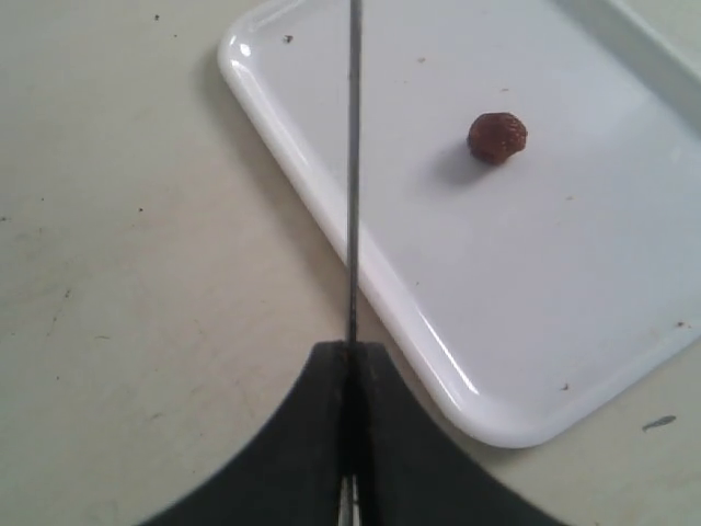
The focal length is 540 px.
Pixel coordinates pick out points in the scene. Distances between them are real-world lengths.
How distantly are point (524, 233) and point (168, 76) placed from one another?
0.693 ft

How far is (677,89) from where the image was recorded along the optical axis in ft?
0.875

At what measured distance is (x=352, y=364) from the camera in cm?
10.4

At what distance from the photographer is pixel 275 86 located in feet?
0.966

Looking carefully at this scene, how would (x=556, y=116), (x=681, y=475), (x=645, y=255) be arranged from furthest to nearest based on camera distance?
1. (x=556, y=116)
2. (x=645, y=255)
3. (x=681, y=475)

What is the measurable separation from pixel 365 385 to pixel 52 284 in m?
0.221

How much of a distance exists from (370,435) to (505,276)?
6.81 inches

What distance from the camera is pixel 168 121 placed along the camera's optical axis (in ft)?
0.965

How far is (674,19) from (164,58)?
27.9cm

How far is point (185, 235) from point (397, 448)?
21.1 centimetres

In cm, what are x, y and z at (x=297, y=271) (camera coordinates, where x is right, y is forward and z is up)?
(-2.4, 25.3, -1.5)

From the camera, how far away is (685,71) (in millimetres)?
267

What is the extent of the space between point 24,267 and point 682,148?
0.321 m

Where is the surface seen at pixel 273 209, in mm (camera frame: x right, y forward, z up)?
(-37, 267, 14)

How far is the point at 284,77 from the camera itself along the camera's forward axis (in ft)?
0.972

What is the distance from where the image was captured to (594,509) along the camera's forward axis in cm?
20.5

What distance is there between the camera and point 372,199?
0.262m

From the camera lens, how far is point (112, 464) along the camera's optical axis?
8.95 inches

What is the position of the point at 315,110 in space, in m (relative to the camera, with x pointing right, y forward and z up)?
(-0.017, 0.286, 0.068)

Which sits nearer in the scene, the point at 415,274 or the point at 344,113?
the point at 415,274

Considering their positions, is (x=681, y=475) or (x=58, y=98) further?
(x=58, y=98)

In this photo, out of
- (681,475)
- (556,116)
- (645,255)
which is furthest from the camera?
(556,116)

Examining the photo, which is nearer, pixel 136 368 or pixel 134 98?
pixel 136 368
